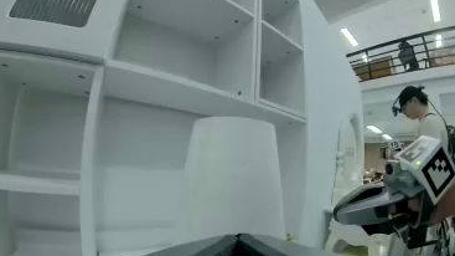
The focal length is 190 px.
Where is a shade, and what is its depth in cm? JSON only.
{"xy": [233, 177], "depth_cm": 19.9}
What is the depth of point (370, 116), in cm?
459.4
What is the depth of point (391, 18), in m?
2.798
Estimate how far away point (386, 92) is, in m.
3.860
